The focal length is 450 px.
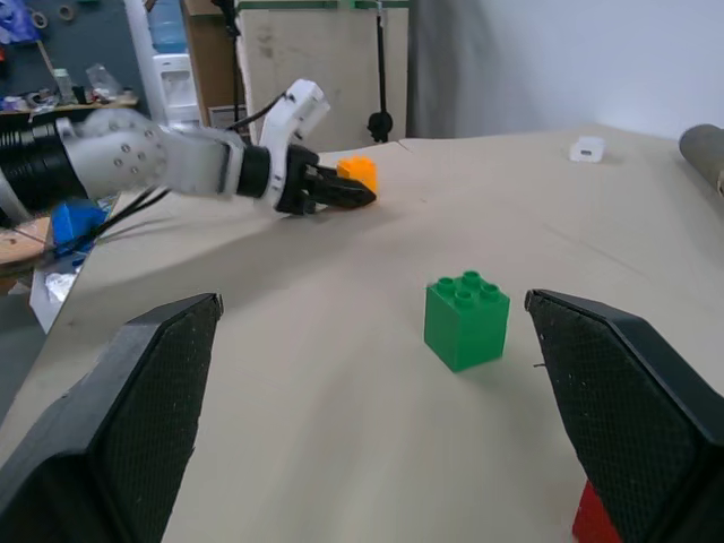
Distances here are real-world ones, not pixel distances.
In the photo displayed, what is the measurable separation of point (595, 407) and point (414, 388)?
155 millimetres

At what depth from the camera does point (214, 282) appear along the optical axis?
1.095ft

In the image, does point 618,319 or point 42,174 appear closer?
point 618,319

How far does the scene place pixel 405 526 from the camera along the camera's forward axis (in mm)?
162

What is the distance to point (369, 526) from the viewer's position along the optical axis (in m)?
0.16

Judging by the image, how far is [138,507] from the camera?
63 mm

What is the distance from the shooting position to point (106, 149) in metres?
0.31

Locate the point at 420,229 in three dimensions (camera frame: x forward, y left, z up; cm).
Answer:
(40.8, -5.9, 3.6)

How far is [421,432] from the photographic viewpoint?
201 millimetres

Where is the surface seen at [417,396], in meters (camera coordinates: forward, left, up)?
(0.222, -0.031, -0.064)

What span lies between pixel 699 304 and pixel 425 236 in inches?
7.87

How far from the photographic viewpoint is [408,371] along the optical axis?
0.24 m

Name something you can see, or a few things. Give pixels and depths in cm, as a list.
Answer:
- orange cube (359, 173): 46.5 cm
- green cube (466, 321): 22.5 cm

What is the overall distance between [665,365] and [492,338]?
0.17m

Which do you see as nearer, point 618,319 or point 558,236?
point 618,319

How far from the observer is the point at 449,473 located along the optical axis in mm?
181

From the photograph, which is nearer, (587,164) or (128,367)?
(128,367)

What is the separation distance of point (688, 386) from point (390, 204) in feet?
1.36
